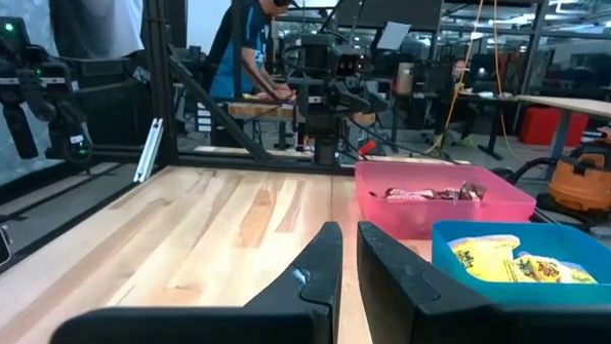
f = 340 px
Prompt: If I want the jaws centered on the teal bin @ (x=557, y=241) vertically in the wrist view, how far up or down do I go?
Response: down: 6.2 inches

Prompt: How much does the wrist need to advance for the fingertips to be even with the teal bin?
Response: 10.5 inches

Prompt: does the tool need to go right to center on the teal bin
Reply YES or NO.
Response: YES

